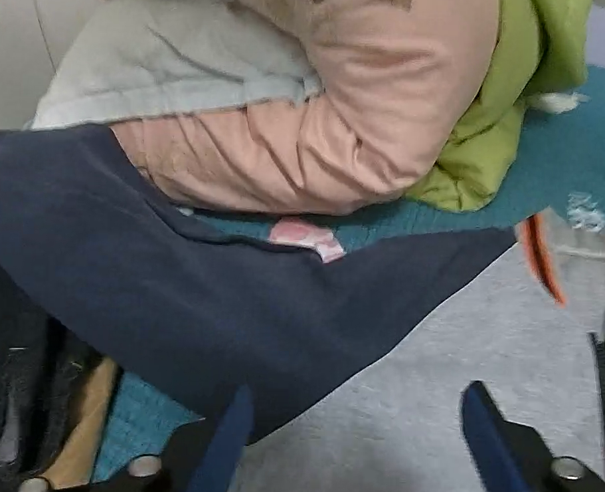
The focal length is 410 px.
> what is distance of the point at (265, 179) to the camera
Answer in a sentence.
The z-distance from the camera to the point at (265, 179) is 35.5cm.
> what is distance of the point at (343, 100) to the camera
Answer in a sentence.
The z-distance from the camera to the point at (343, 100) is 32.3cm.
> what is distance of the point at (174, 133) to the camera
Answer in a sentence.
The z-distance from the camera to the point at (174, 133) is 37.9cm.
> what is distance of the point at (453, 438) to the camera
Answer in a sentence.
The z-distance from the camera to the point at (453, 438) is 22.4cm.
